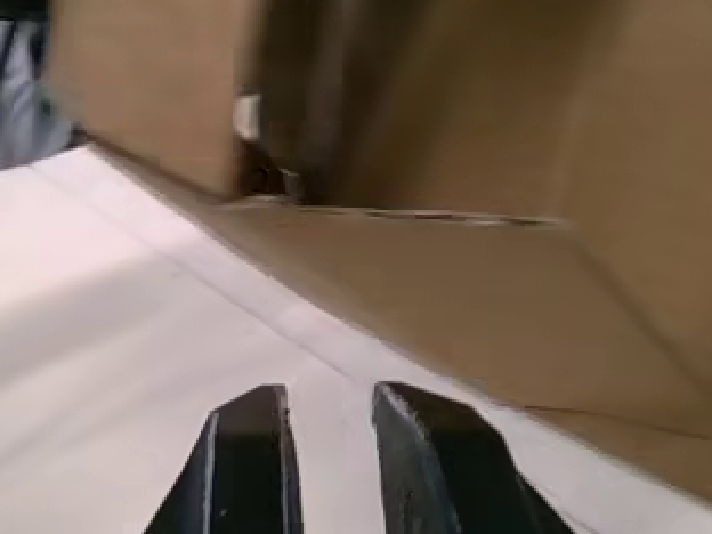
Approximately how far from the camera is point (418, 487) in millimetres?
78

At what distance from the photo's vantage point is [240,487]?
0.072 meters

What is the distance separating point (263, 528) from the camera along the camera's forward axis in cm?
6.7

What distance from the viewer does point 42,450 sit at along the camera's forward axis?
1.280 feet
